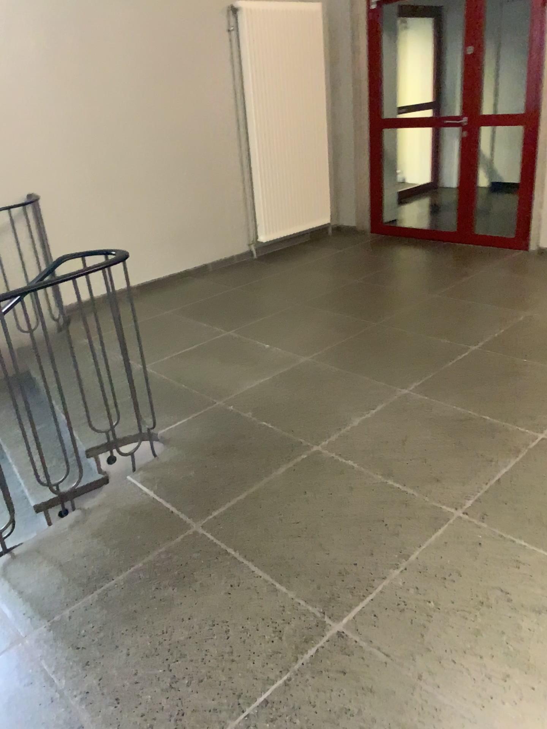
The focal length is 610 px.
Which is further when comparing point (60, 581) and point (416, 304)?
point (416, 304)

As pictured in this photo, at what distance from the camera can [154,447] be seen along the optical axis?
9.20 feet

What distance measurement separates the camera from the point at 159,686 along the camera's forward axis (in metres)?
1.65

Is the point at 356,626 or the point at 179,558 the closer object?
the point at 356,626

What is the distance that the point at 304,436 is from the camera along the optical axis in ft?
9.13

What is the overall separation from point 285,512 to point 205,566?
0.38m

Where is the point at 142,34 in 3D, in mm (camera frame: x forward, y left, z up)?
(4590, 983, 2442)

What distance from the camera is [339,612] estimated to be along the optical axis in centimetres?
184

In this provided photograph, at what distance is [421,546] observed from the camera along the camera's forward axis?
2059 millimetres

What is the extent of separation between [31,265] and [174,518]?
274cm

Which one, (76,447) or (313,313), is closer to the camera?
(76,447)

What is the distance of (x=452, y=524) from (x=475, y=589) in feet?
1.01

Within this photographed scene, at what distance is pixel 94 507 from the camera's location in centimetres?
243

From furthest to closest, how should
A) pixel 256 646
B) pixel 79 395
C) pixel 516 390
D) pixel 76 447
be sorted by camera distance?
pixel 516 390
pixel 76 447
pixel 79 395
pixel 256 646

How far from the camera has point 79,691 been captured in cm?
166

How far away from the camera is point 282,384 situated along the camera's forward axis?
3270 mm

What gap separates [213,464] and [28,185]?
274 cm

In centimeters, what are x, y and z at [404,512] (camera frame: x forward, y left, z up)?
(223, -49, -57)

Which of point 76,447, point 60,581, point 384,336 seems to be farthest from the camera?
point 384,336

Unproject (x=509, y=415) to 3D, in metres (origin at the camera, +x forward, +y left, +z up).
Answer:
(2.77, -1.08, -0.27)

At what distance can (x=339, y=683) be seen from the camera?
1.62 meters

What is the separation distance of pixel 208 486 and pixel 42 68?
3275 millimetres

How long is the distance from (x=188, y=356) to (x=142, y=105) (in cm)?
224
